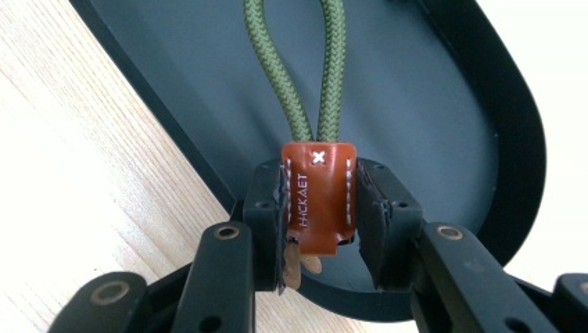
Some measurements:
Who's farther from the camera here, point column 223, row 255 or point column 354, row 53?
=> point column 354, row 53
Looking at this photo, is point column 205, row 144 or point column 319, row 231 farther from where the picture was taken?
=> point column 205, row 144
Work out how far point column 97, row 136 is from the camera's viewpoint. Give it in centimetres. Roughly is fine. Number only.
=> 16
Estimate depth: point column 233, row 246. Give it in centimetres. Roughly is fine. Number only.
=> 6
